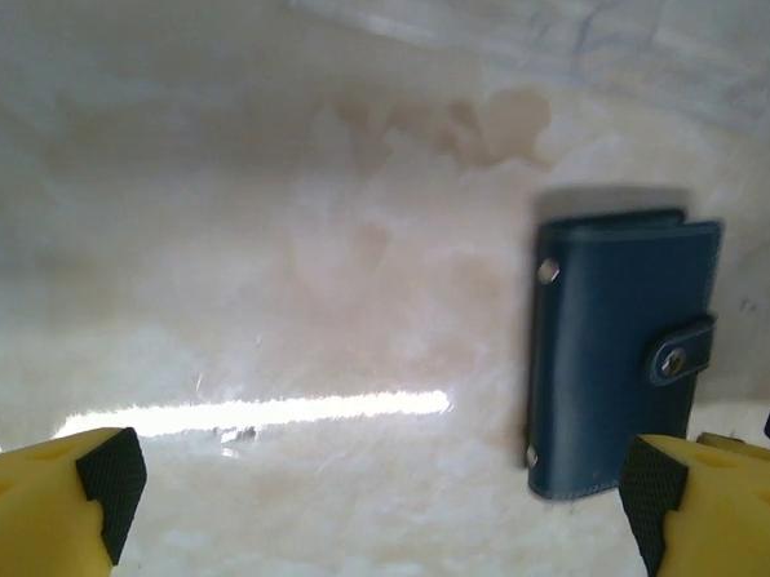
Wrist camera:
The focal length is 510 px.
Query: how much further does the gripper need to advance to be level with the dark blue card holder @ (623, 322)
Give it in mm.
Result: 85 millimeters
Query: In order to align with the dark blue card holder, should the arm translate left or right?
Result: Right
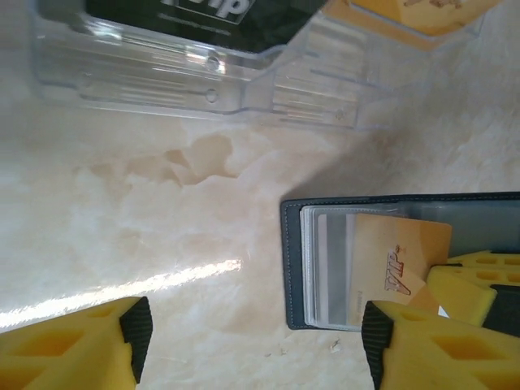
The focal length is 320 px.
Query: how much further does the gripper need to advance to be level with the card holder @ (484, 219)
Give it in mm.
Result: 98 millimeters
Query: In order to align with the card holder, should the arm translate left or right?
Result: Right
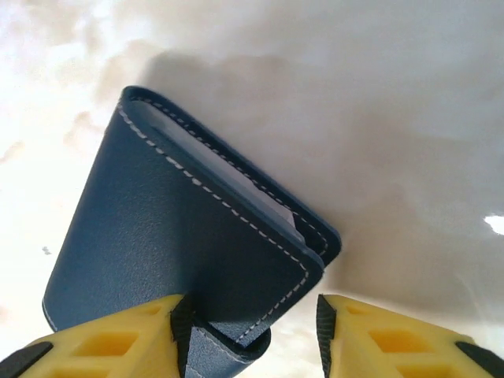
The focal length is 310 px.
Query: how much further does the gripper need to advance to be level with the card holder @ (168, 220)
Give it in mm.
Result: 7 millimeters
Query: In order to align with the card holder, should the arm translate left or right?
Result: Left
